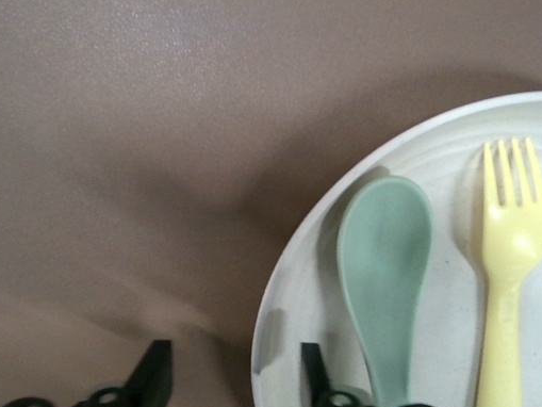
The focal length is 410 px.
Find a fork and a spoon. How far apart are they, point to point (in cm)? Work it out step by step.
Fork: at (516, 221), depth ≈ 16.0 cm
Spoon: at (383, 233), depth ≈ 15.9 cm
Difference in the image plane ≈ 5.3 cm
Depth difference = 16.0 - 15.9 = 0.1 cm
Straight-line distance = √(difference in the image plane² + depth difference²) = √(5.3² + 0.1²) = 5.3 cm
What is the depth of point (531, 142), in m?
0.161
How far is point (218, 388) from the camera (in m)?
0.185
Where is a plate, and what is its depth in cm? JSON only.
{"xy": [436, 153], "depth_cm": 16.2}
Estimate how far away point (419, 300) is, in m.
0.178
